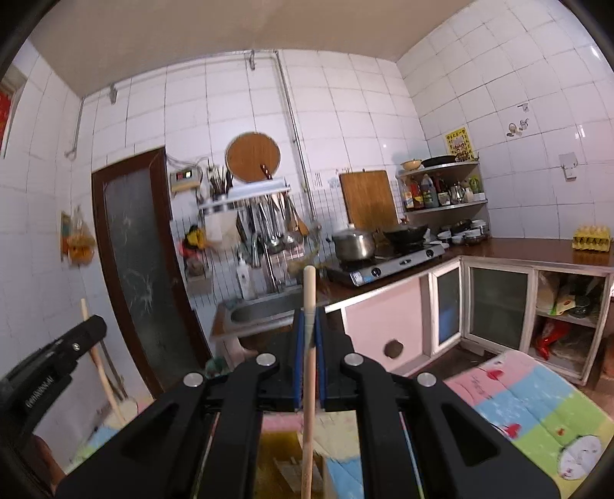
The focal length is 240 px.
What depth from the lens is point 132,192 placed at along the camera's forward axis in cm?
124.3

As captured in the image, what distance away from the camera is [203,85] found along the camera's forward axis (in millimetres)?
1314

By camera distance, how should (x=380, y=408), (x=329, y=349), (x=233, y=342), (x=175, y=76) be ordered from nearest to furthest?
(x=380, y=408)
(x=329, y=349)
(x=233, y=342)
(x=175, y=76)

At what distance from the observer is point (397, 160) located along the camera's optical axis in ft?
5.941

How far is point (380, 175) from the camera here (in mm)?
1735

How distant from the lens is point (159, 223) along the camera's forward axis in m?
1.312

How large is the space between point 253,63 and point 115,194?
4.679ft

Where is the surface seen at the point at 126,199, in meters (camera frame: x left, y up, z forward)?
(1.239, 0.361, 1.234)

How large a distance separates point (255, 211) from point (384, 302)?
0.924 meters

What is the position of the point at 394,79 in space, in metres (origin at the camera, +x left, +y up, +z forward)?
(-0.876, 1.744, 1.809)

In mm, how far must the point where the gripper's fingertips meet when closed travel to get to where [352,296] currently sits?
991

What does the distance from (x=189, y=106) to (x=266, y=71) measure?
666 millimetres

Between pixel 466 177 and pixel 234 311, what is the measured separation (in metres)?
1.977

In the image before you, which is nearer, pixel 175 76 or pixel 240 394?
pixel 240 394

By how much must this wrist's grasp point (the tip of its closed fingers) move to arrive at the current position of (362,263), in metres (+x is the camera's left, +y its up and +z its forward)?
(-0.299, -0.024, 1.148)

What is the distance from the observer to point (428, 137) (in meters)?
1.878

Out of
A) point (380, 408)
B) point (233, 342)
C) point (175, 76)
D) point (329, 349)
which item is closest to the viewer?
point (380, 408)

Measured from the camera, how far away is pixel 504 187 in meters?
1.284

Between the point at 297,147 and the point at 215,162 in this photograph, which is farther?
the point at 297,147

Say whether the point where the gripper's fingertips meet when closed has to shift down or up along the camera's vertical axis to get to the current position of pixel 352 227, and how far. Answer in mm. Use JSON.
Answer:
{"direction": "up", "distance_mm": 177}

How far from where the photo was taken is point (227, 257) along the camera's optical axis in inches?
56.81

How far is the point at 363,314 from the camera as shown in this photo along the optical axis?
1159 millimetres

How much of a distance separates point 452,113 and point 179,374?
9.993 ft

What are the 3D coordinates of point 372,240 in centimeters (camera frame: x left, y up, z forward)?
(-36.9, 6.8, 131.0)

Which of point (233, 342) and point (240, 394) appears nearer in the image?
point (240, 394)

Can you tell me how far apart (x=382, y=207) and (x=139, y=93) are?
214.2 cm

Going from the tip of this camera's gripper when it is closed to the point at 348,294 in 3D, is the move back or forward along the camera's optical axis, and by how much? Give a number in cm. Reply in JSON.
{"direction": "forward", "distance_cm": 98.6}
